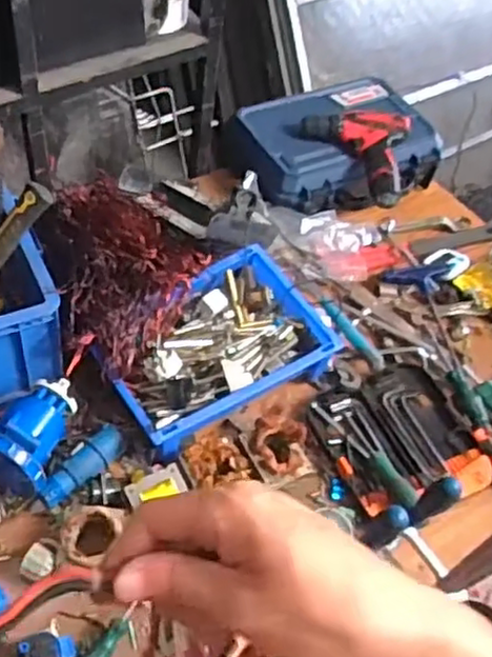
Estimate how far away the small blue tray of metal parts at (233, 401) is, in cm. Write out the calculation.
Edge pixels: (128, 411), (302, 294)
True size ≈ 29.9 cm
Size in pixels = √((302 − 128)² + (411 − 294)²) = 210 px
Focal length ≈ 700 px
Distance from the camera = focal length × true size / size in pixels = 700 × 29.9 / 210 = 99.7 cm
